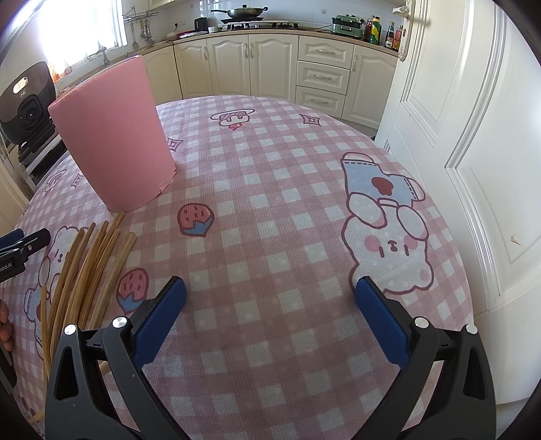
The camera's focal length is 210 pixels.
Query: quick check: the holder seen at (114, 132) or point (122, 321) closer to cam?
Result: point (122, 321)
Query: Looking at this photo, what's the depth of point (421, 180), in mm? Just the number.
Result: 343
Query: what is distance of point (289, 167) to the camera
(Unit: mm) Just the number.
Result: 169
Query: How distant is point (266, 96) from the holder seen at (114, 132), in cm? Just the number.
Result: 178
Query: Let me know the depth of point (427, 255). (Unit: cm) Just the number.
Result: 12
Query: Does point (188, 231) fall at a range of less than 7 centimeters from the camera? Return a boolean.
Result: False
